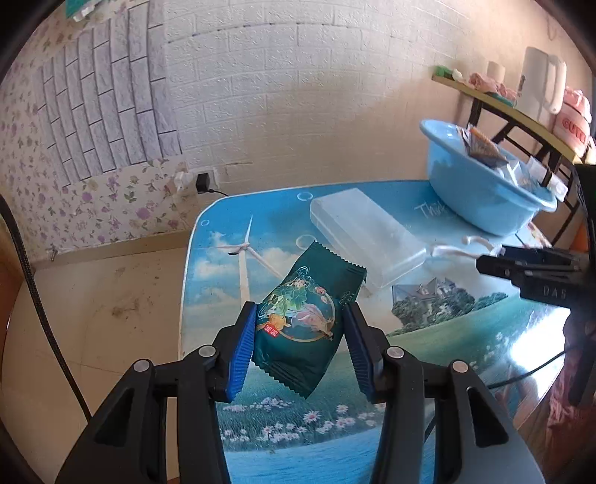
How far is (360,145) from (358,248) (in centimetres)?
70.0

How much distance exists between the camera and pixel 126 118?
1.635 feet

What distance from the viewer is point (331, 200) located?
0.224 metres

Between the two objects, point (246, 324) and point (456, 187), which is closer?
point (246, 324)

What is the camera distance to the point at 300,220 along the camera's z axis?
25.1cm

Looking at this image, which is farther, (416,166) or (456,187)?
(416,166)

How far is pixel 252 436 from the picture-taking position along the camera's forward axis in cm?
10.8

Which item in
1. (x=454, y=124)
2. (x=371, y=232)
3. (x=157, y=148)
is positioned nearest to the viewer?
(x=371, y=232)

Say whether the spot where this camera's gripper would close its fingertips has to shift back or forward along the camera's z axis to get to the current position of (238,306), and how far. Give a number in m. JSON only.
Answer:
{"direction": "forward", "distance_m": 0.047}

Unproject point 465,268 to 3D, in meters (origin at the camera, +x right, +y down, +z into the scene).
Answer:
(0.179, 0.022, 0.199)

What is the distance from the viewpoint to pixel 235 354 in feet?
0.240

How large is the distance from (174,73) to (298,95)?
39.6 centimetres

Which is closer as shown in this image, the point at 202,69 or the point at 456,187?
the point at 456,187

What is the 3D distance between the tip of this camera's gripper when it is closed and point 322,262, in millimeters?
32

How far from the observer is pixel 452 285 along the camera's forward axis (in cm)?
18.6

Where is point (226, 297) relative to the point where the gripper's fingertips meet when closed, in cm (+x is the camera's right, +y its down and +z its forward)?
(-6.1, 0.6, 5.3)

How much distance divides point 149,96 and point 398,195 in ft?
2.448

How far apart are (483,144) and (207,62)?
69.0 cm

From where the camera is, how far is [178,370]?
6.6 cm

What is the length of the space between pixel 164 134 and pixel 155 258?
0.576 meters

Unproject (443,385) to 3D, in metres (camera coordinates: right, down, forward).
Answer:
(0.049, 0.047, 0.056)

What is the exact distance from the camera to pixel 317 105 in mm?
623

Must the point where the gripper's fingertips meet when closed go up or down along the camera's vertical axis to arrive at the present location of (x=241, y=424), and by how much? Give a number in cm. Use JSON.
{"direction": "down", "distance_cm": 7.9}

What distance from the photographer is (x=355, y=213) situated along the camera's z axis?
0.210 metres

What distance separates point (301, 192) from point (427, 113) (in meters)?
0.754

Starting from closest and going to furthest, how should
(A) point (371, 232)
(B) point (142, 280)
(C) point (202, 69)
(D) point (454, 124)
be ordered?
(A) point (371, 232) → (C) point (202, 69) → (D) point (454, 124) → (B) point (142, 280)

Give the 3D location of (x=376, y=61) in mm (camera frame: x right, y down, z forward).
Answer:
(247, -596, 514)
